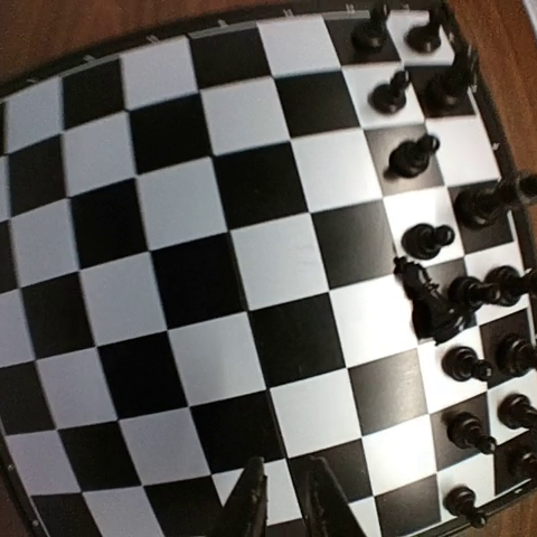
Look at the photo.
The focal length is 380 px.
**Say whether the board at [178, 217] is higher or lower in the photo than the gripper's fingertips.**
In the photo, the board at [178, 217] appears higher than the gripper's fingertips.

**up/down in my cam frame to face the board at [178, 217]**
From the wrist cam's viewpoint, getting the tool on the board at [178, 217] means going up.

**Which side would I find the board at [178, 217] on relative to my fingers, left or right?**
The lateral correction needed for the board at [178, 217] is to the left.

